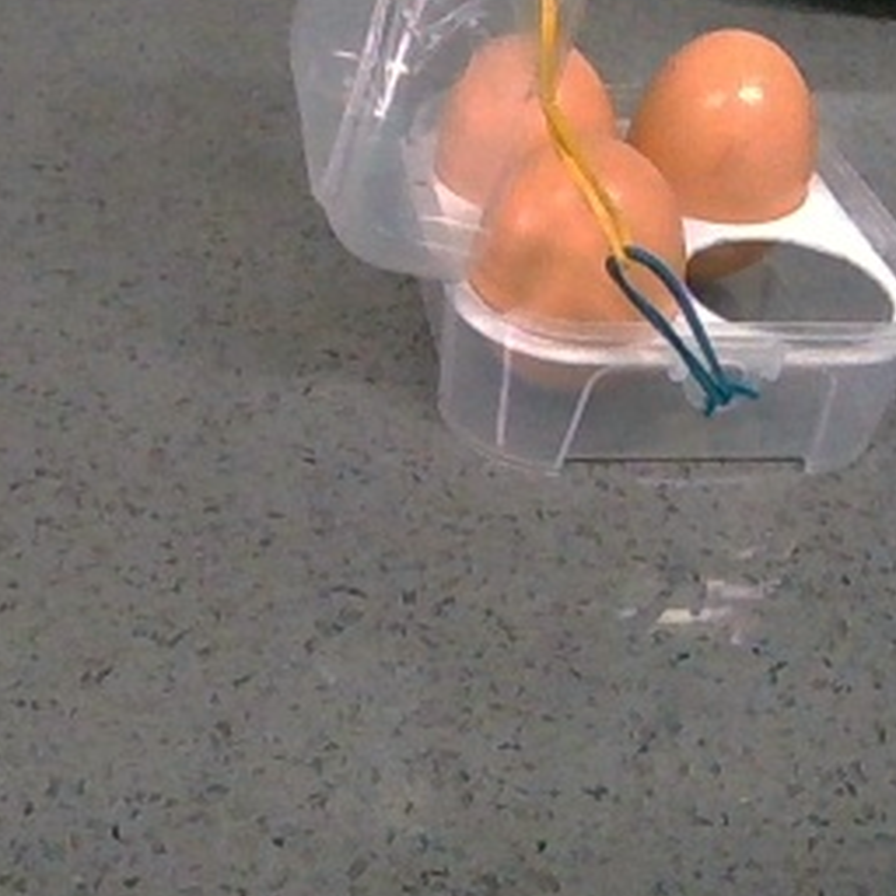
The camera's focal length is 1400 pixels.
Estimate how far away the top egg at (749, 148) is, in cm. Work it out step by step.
Real size ≈ 4.2 cm
Endpoints: (676, 57), (797, 207)
Size in pixels = √((797 - 676)² + (207 - 57)²) = 193 px
Distance from the camera = focal length · real size / size in pixels = 1400 · 4.2 / 193 = 30.5 cm
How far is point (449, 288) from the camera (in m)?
0.272
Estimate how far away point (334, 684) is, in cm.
23.0
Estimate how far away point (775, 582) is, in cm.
25.5
